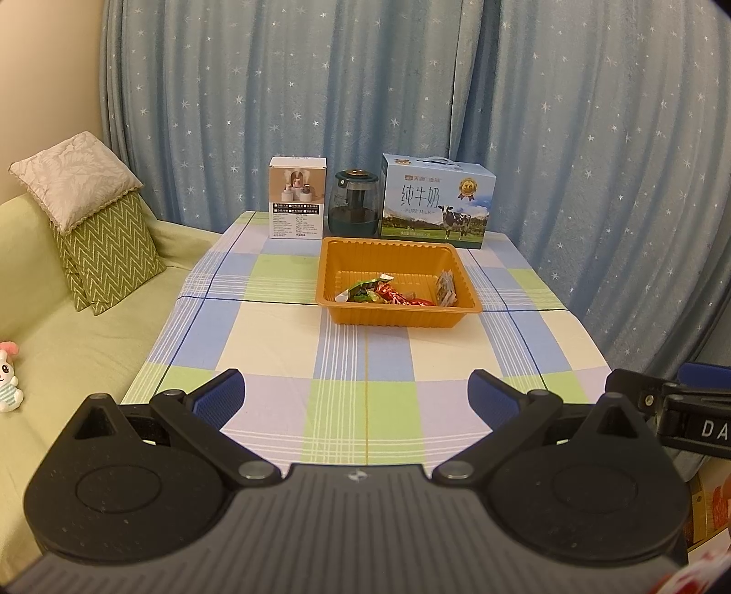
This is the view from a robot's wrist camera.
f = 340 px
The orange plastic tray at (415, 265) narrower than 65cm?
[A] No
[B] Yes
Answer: [B]
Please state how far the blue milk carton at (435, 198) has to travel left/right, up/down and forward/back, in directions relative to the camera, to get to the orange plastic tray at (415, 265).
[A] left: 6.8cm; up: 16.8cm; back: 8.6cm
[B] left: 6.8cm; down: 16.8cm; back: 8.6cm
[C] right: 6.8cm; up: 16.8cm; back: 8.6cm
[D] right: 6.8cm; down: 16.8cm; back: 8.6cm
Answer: [B]
